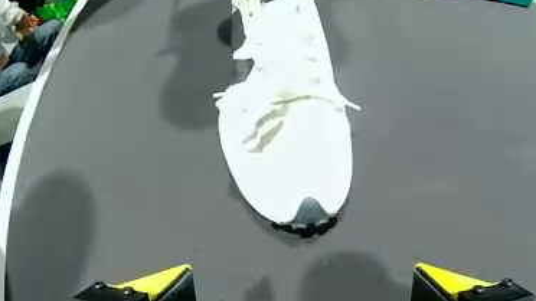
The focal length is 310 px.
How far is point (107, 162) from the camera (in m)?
0.270
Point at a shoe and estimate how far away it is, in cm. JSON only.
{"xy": [286, 131], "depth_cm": 21.1}
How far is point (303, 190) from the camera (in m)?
0.205
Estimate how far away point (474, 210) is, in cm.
25.2
